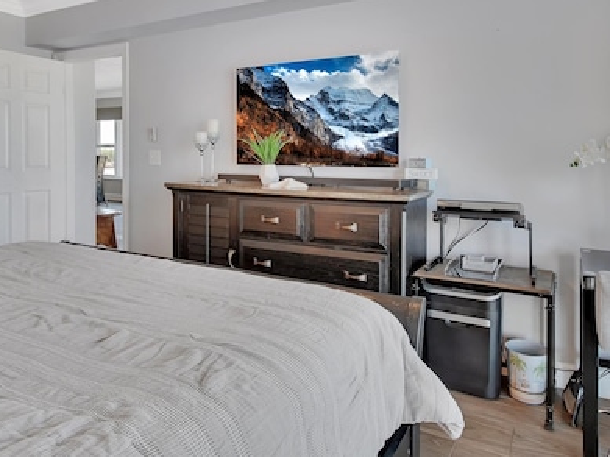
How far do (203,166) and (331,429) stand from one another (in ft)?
9.72

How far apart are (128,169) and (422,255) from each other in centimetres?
266

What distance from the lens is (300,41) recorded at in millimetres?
3165

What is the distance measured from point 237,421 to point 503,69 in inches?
95.8

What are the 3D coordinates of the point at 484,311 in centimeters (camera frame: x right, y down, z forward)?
(90, 41, 237)

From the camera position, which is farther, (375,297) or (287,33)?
(287,33)

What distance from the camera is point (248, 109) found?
340 cm

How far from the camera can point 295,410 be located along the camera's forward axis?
0.91m

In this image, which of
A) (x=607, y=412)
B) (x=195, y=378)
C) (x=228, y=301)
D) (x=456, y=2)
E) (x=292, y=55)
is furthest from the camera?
(x=292, y=55)

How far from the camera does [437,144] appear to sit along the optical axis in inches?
109

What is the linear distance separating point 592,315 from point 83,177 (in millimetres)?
4328

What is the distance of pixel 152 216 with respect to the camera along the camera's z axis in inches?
159

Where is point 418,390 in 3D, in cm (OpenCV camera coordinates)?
(32, 46, 136)

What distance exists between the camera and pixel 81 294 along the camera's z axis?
4.85 feet

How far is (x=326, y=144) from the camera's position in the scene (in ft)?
10.2

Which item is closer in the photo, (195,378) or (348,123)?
(195,378)

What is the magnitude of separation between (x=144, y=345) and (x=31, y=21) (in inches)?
164

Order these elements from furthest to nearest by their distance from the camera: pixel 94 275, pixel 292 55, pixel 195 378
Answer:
1. pixel 292 55
2. pixel 94 275
3. pixel 195 378

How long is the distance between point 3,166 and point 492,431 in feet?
13.0

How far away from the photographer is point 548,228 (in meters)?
2.52

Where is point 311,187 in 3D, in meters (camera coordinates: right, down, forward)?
(0.04, -0.26, 3.02)

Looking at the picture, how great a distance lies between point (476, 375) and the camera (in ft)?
8.02
